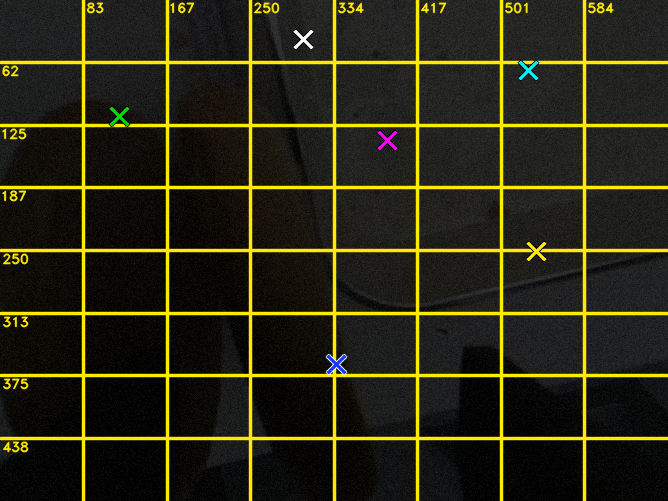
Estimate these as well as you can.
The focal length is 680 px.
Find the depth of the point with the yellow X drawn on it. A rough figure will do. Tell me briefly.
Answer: Estimated at 0.19 m.
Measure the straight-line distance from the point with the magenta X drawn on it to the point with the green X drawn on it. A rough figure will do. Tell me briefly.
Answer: About 0.09 m, straight-line.
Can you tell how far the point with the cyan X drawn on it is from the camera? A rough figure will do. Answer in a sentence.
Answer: The depth is 0.19 m.
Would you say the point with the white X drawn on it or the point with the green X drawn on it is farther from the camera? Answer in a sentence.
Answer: That would be the point with the white X drawn on it.
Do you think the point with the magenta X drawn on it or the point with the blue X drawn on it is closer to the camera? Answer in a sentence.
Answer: I'd say the point with the blue X drawn on it.
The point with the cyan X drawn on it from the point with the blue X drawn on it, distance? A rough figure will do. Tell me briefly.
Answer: About 0.11 m apart.
